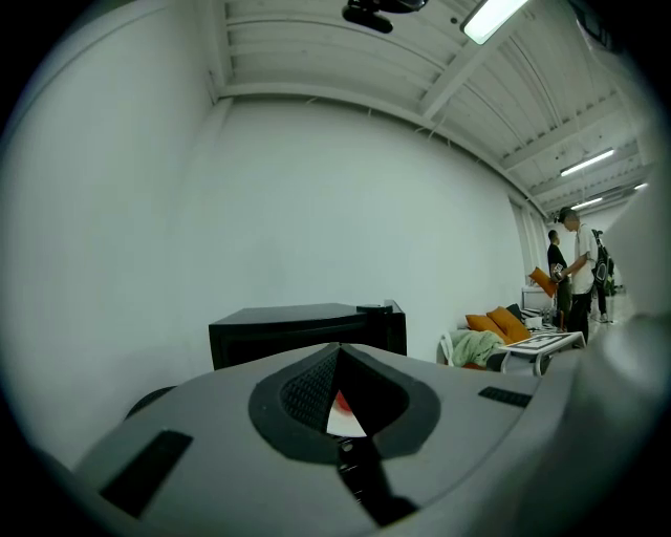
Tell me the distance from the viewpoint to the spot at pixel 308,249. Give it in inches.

35.1 inches.

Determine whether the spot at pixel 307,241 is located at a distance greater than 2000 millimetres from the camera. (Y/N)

N.

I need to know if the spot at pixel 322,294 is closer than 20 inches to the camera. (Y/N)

N.

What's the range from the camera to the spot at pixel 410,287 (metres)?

1.042 metres.

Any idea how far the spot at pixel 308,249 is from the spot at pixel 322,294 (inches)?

10.6 inches.

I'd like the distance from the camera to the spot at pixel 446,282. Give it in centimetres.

114.3 centimetres.

